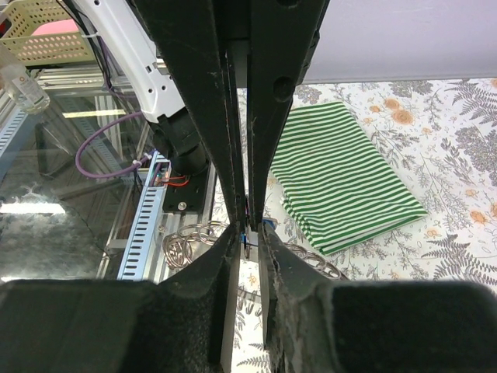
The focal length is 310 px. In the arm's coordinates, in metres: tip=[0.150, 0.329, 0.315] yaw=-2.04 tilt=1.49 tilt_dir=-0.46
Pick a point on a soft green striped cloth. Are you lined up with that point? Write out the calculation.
Soft green striped cloth: at (345, 197)
Spot straight below the gripper: (271, 338)
Offset right in the image ≈ 0.128 m
Offset up in the image ≈ 0.205 m
Image right, in the arm's axes = (cos(yaw), sin(yaw)) = (cos(-2.04), sin(-2.04)) = (-0.452, -0.892)
Image up, in the arm's axes = (-sin(yaw), cos(yaw)) = (0.892, -0.452)
Move = offset right × image right + offset up × image up = 0.128 × (-0.452, -0.892) + 0.205 × (0.892, -0.452) = (0.125, -0.207) m
Target = tip + move = (0.150, 0.329) + (0.125, -0.207) = (0.275, 0.122) m
Length of the move = √(0.125² + (-0.207)²) = 0.242 m
Lined up (within 0.02 m)? 0.242 ≥ 0.02, so no
